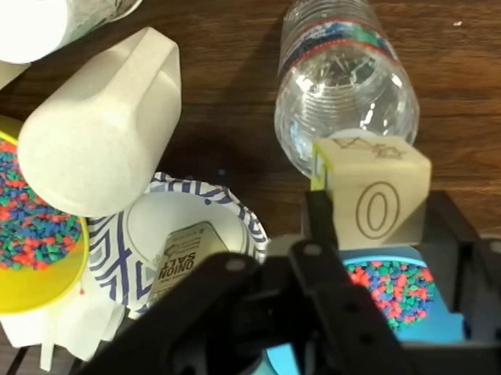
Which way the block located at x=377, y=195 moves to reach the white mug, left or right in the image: left.
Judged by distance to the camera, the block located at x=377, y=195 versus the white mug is closer.
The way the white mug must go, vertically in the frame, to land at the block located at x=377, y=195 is down.
